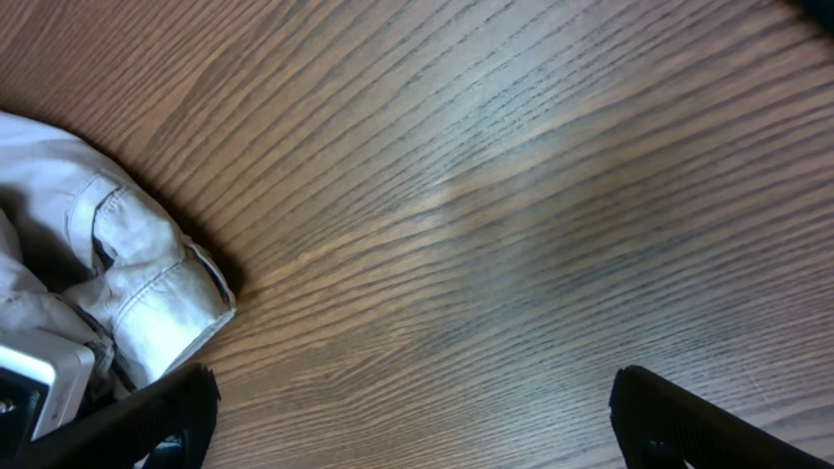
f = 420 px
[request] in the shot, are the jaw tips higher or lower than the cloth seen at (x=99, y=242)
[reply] Lower.
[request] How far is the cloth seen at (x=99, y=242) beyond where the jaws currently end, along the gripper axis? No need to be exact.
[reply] 14 cm.
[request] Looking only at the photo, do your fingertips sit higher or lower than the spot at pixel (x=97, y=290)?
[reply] Lower.
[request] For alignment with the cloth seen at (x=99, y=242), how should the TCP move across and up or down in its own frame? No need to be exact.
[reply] 18 cm left; 3 cm down.
